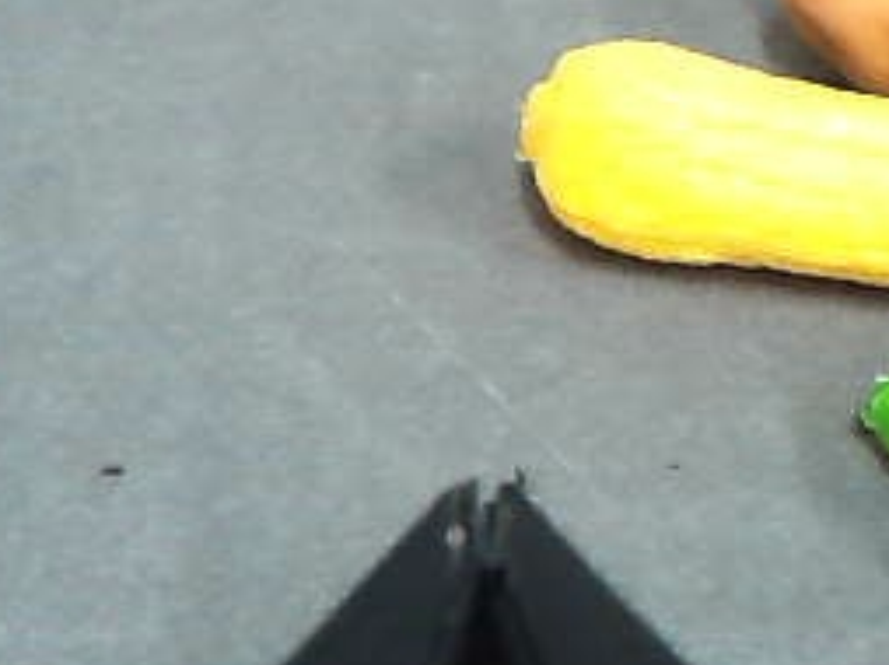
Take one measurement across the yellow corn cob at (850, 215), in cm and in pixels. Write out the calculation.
True size ≈ 3.7 cm
Opposite edges: (837, 279), (876, 98)
Size in pixels = √((876 - 837)² + (279 - 98)²) = 185 px
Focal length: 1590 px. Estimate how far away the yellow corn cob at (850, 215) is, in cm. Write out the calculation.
Distance = focal length · true size / size in pixels = 1590 · 3.7 / 185 = 31.8 cm
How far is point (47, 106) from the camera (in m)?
0.369
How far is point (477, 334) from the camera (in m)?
0.312
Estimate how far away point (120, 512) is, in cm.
27.2
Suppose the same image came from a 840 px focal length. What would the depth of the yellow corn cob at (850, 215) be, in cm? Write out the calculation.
Distance = focal length · true size / size in pixels = 840 · 3.7 / 185 = 16.8 cm
